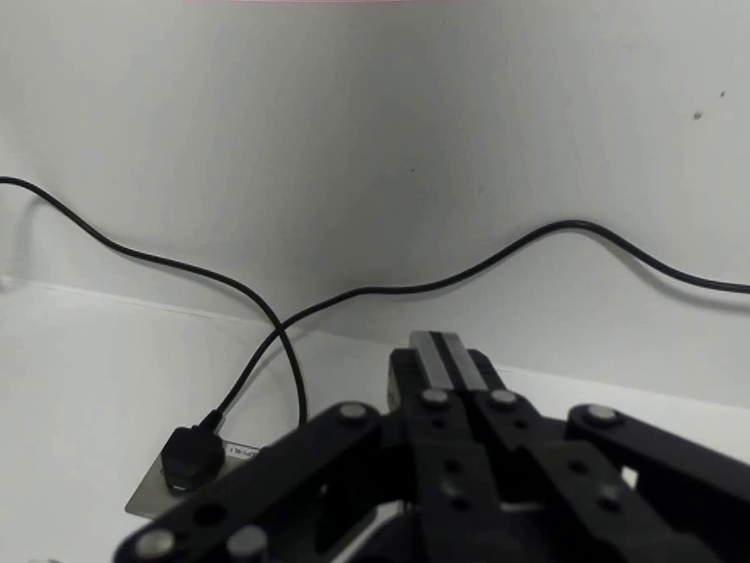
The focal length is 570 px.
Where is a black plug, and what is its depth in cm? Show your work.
Pixel: (192, 454)
Edges: (160, 454), (222, 448)
Size in pixels = √((222 − 160)² + (454 − 448)²) = 62 px
True size ≈ 4.9 cm
Depth = focal length × true size / size in pixels = 570 × 4.9 / 62 = 45.0 cm
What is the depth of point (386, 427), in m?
0.124
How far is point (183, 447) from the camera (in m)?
0.463
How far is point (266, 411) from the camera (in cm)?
52.8
